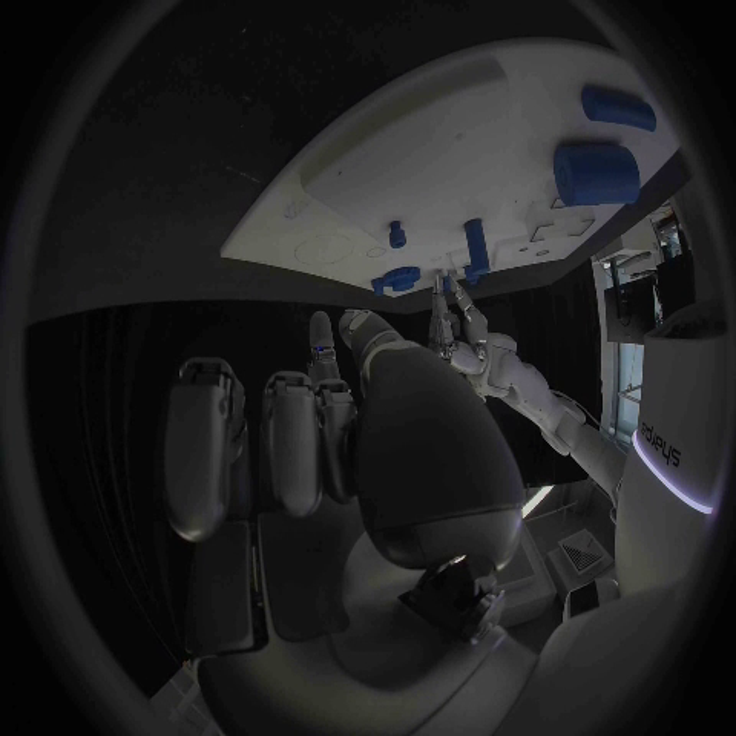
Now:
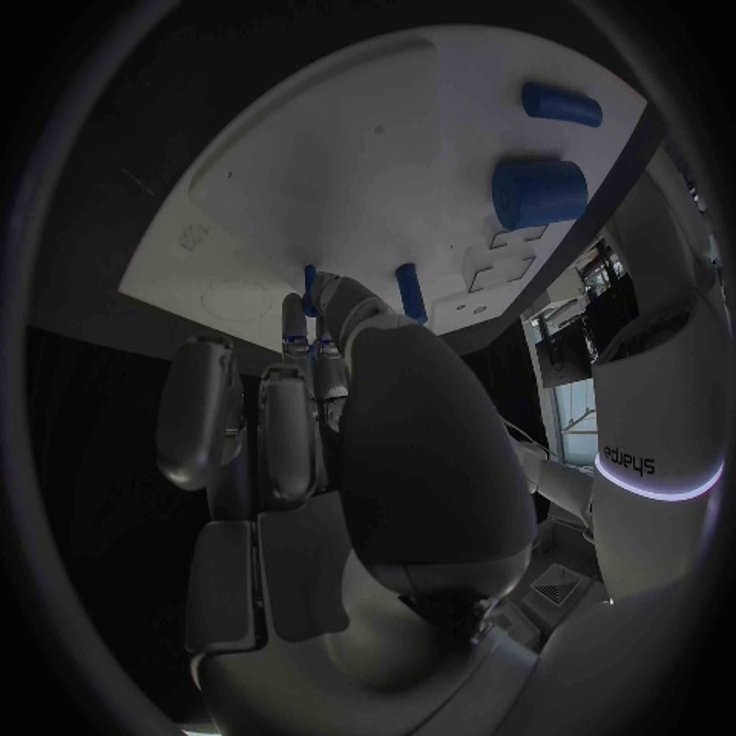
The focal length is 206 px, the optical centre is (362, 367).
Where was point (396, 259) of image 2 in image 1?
[465, 216]
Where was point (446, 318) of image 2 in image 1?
[509, 256]
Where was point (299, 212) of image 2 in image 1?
[391, 191]
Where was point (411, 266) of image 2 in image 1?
[478, 220]
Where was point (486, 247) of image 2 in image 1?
[548, 206]
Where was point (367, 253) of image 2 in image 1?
[442, 214]
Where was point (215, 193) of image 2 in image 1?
[325, 185]
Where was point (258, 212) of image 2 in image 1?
[358, 194]
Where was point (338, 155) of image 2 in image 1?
[424, 153]
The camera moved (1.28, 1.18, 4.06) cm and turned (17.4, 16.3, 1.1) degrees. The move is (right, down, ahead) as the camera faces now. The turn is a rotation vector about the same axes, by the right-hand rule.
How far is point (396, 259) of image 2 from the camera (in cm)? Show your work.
Same point in image 1: (465, 216)
Lens distortion: too large to triangulate
Estimated depth: about 14.1 cm
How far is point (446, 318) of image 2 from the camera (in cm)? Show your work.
Same point in image 1: (509, 256)
Lens distortion: too large to triangulate
Estimated depth: about 30.2 cm
